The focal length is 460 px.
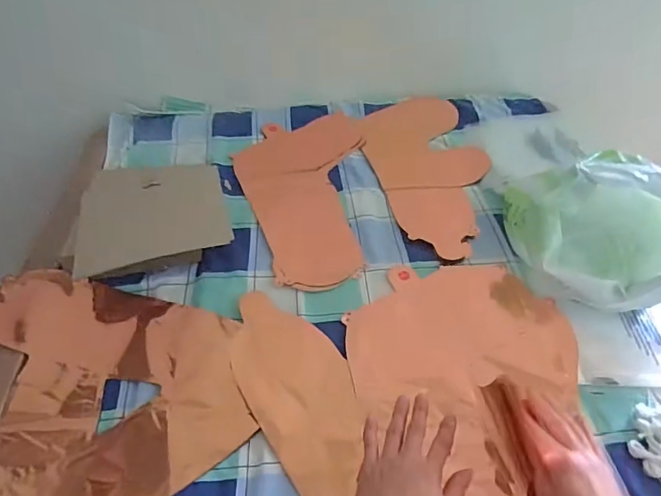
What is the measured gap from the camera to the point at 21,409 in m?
0.483

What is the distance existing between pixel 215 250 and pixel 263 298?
0.380 ft

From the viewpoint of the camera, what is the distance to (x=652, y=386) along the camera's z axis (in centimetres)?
49.1

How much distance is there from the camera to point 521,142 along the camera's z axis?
2.623ft

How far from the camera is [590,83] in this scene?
1325 millimetres

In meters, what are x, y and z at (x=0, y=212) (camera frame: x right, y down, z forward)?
(-0.582, -0.063, 0.828)

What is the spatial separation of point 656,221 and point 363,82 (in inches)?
23.48

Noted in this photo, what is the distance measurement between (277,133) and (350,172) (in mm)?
184

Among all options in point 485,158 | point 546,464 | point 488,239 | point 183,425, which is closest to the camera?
point 546,464

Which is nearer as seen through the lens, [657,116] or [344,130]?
[344,130]

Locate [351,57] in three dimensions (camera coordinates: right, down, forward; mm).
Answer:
(43, -382, 930)

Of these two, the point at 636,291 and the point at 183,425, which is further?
the point at 636,291

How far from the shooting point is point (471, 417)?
1.543 ft

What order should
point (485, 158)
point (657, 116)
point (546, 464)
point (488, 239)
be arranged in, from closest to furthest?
point (546, 464)
point (488, 239)
point (485, 158)
point (657, 116)

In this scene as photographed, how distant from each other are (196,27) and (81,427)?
672 mm

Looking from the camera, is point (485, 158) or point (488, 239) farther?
point (485, 158)

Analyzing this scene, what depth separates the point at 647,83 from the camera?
122.2 cm

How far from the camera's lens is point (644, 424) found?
0.454 m

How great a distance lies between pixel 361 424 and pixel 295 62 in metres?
0.714

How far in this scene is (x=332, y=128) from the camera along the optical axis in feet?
2.892

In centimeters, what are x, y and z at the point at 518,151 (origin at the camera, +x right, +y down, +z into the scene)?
(32.3, -16.6, 78.2)

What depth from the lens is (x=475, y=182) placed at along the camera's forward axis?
749mm

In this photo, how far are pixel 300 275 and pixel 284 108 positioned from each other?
0.434 meters
